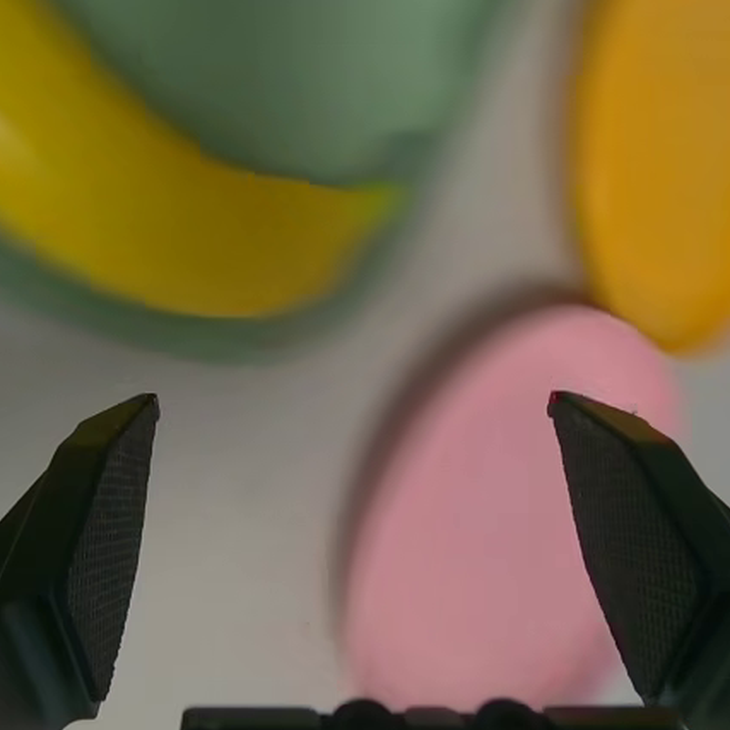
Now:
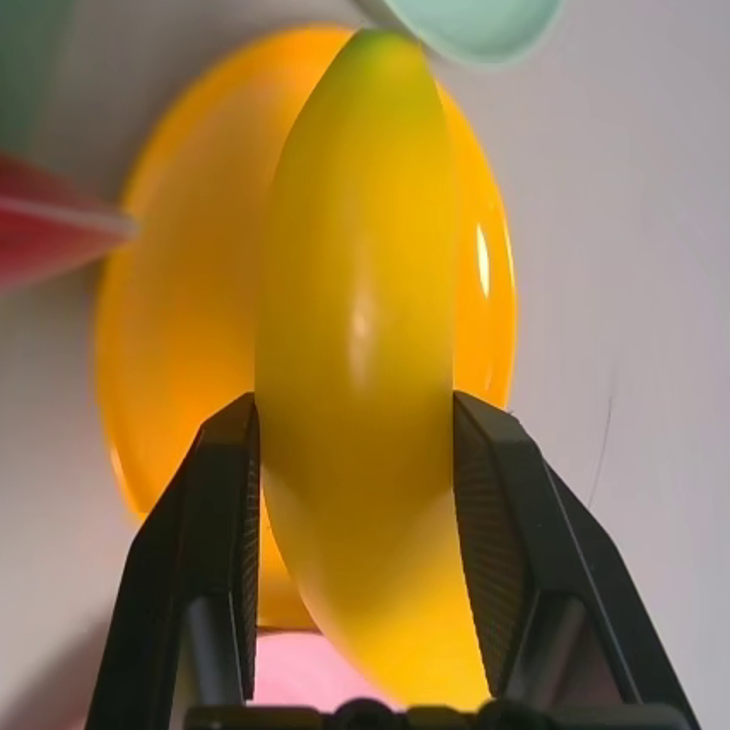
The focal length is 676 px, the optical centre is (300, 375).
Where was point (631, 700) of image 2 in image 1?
on the gripper
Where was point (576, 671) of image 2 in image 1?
on the gripper
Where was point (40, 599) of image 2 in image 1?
[517, 233]
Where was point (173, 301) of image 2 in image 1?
[646, 44]
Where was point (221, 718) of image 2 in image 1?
on the gripper
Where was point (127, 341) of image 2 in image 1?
[614, 60]
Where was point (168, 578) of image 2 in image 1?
on the gripper
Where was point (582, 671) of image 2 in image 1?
on the gripper
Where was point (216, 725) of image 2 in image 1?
on the gripper
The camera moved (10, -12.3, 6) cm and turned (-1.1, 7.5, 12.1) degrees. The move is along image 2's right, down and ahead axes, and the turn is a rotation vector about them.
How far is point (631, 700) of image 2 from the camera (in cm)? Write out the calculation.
Same point in image 1: it moves with the camera, so can't triangulate
Estimated depth ≈ 7.0 cm
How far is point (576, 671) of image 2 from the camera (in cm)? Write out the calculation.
Same point in image 1: it moves with the camera, so can't triangulate
Estimated depth ≈ 8.1 cm
